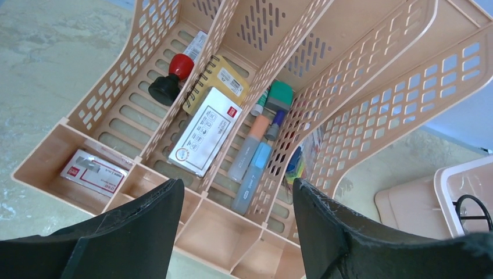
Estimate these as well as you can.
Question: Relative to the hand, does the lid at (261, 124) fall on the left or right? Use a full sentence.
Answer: Aligning the TCP with the lid at (261, 124) requires a shift to the right.

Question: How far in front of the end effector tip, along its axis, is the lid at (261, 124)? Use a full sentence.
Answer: The fingertips would draw even with the lid at (261, 124) after a forward move of 21.3cm.

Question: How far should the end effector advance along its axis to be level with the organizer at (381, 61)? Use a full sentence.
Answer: The remaining forward travel before the fingers are even with the organizer is 14.3cm.

